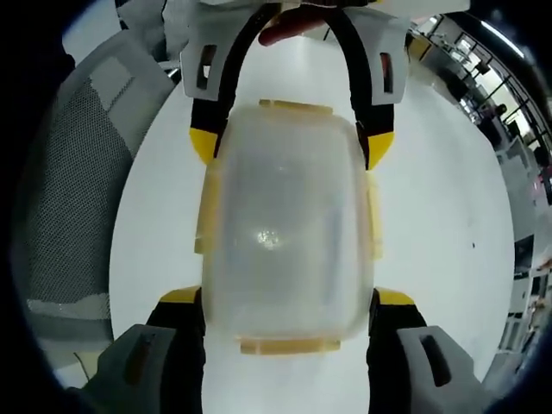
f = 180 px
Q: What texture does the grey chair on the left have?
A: A woven, mesh-like texture
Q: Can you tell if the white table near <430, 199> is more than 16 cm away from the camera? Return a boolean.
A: true
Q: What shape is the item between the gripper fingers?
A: A rectangle with rounded corners
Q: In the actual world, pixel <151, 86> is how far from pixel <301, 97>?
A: 25.4 cm
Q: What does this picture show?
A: Gripper fingers with yellow tips surround a translucent plastic container with tan tabs on its sides, above a white table, with a grey chair at the left.
